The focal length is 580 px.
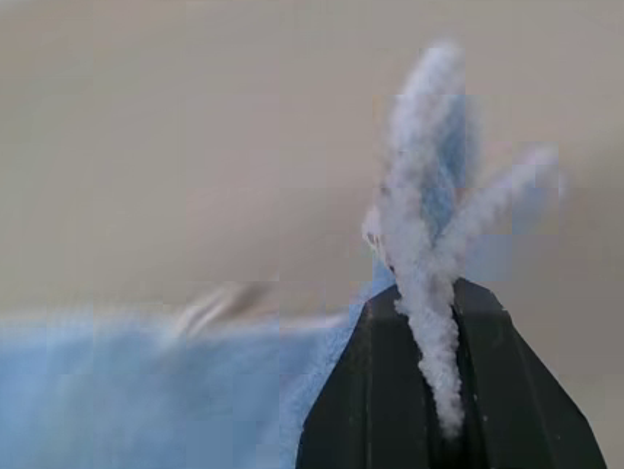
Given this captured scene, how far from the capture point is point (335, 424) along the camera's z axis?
0.061 m

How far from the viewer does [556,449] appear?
0.187 feet

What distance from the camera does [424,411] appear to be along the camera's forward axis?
0.198 ft

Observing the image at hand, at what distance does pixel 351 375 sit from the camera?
0.066 metres

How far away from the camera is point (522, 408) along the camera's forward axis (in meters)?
0.060

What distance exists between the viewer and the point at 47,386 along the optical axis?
31.2cm

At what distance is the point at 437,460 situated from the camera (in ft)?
0.199

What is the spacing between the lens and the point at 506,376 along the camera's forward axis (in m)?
0.062
